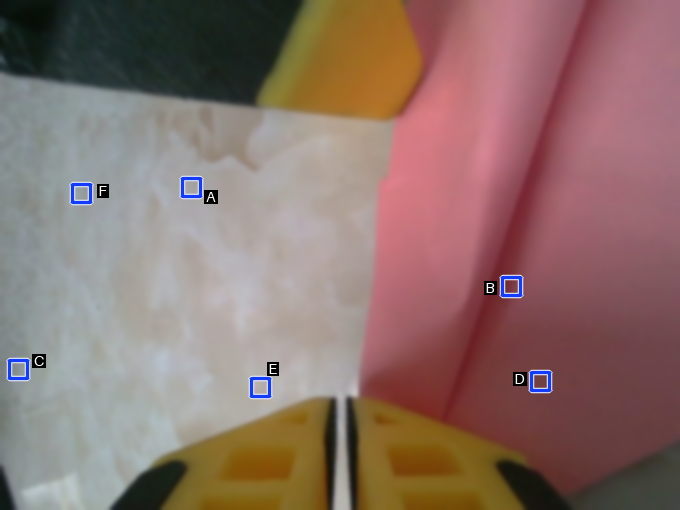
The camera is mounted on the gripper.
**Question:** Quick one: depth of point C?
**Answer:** 30.2 cm

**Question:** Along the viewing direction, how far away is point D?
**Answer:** 7.9 cm

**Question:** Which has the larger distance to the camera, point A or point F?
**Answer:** Point F

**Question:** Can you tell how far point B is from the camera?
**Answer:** 8.3 cm

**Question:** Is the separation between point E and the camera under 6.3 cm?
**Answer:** No

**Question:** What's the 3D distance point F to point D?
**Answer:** 25.4 cm

